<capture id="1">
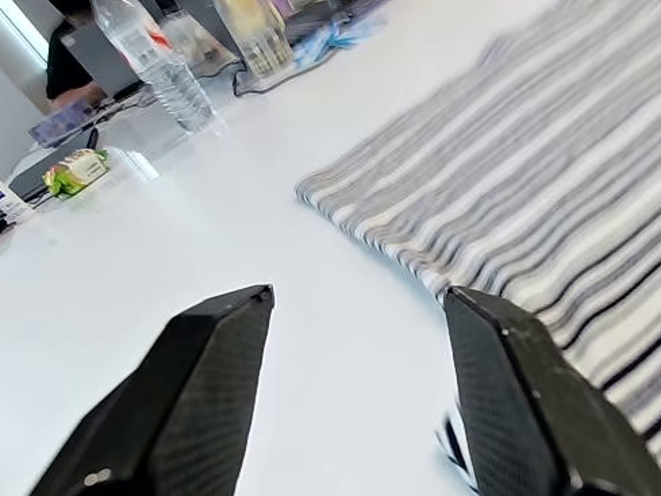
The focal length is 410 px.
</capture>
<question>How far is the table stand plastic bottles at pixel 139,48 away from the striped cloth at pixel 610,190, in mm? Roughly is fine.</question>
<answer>The distance is about 607 millimeters.</answer>
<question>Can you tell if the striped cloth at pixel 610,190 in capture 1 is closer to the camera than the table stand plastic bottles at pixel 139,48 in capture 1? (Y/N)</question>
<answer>Y</answer>
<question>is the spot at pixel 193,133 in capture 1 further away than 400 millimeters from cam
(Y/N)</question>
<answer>Y</answer>
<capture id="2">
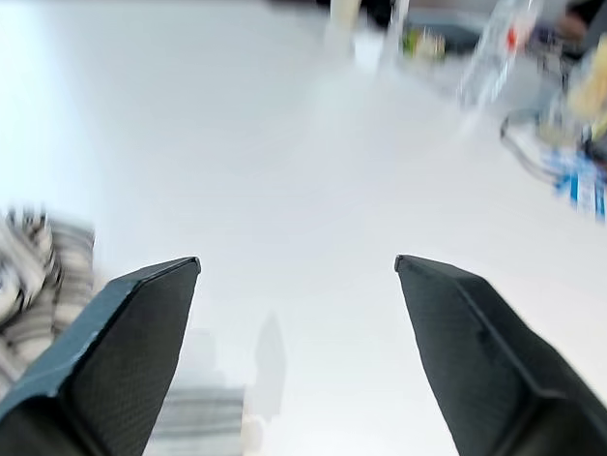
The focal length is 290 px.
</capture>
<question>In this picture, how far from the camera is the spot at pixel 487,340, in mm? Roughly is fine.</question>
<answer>57 millimeters, roughly.</answer>
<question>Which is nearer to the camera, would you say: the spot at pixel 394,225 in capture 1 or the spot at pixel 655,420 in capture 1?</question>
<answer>the spot at pixel 655,420 in capture 1</answer>
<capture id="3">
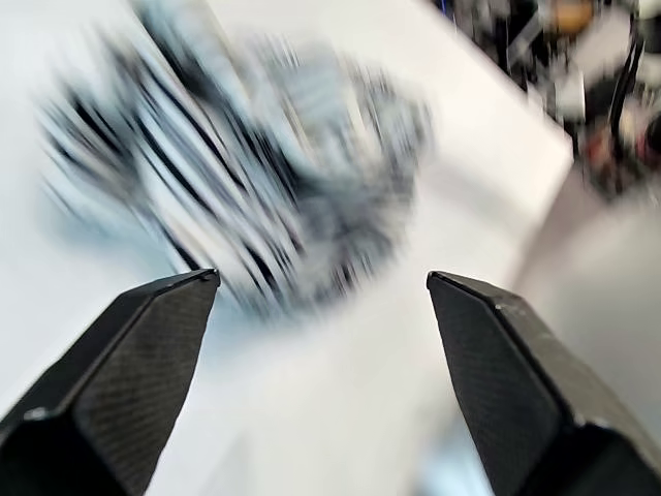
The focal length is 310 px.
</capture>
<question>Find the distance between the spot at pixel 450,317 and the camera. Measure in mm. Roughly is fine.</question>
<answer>The depth is 85 millimeters.</answer>
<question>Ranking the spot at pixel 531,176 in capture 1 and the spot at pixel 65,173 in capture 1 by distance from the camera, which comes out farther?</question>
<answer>Farther: the spot at pixel 65,173 in capture 1</answer>
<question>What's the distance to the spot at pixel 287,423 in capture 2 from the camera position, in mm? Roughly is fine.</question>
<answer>Close to 183 millimeters.</answer>
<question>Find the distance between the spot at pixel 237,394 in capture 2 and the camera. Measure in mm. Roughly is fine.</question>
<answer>Its depth is about 189 millimeters.</answer>
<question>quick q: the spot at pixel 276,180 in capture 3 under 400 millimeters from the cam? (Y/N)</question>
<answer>Y</answer>
